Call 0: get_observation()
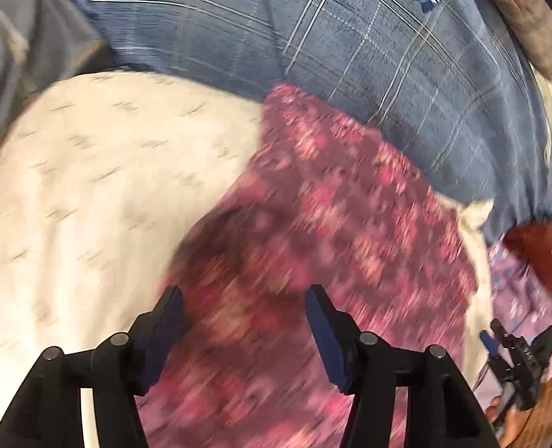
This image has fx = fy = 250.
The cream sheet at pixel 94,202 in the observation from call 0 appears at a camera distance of 5.9 inches.
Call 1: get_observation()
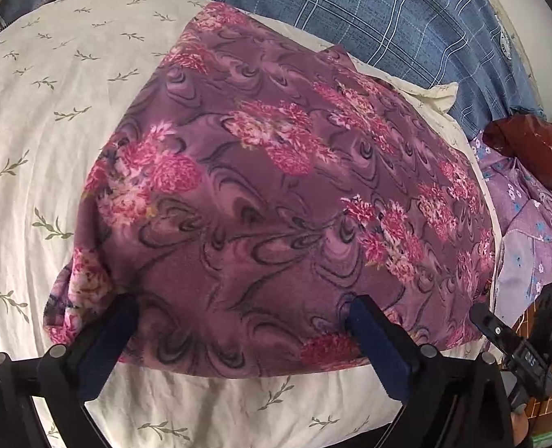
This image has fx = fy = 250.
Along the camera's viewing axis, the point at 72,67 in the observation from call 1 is 5.3 inches out.
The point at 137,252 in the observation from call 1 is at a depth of 3.8 inches.
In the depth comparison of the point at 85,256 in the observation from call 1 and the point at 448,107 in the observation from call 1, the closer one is the point at 85,256 in the observation from call 1.
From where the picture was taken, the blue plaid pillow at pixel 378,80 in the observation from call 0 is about 13.0 inches away.
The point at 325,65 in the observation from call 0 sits 12.5 inches from the camera.
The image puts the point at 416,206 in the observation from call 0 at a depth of 12.2 inches.
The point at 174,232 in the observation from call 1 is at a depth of 4.1 inches.
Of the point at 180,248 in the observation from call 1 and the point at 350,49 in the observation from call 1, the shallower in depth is the point at 180,248 in the observation from call 1.
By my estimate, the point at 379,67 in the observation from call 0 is 12.4 inches from the camera.
